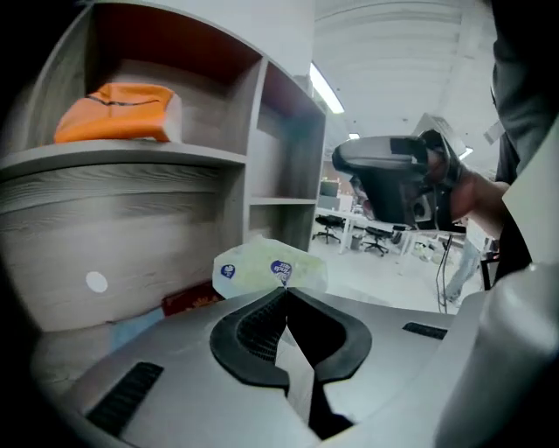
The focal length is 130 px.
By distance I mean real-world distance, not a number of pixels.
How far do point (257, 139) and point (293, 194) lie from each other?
210mm

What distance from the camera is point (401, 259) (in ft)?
7.133

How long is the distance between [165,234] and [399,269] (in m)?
2.967

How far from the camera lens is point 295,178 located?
43.3 cm

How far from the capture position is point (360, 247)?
2690 mm

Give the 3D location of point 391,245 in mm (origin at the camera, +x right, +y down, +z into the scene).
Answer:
(2876, 589, 2885)

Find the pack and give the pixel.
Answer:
[271, 266]

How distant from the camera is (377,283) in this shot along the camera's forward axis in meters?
1.534

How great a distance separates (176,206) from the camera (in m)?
0.228

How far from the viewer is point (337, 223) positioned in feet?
9.566

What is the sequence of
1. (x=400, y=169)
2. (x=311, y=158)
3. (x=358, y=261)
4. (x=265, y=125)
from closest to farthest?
(x=400, y=169)
(x=265, y=125)
(x=311, y=158)
(x=358, y=261)

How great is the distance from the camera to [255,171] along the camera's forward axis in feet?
1.160

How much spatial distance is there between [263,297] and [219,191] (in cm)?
25.1

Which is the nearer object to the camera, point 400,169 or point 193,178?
point 400,169

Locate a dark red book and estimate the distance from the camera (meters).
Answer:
[192, 301], 0.237 meters

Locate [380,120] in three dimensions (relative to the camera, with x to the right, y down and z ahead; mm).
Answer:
(2048, -2165, 1965)

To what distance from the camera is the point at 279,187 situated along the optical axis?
0.442 meters

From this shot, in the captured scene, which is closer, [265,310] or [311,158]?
[265,310]

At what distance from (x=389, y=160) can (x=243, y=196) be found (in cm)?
20.2
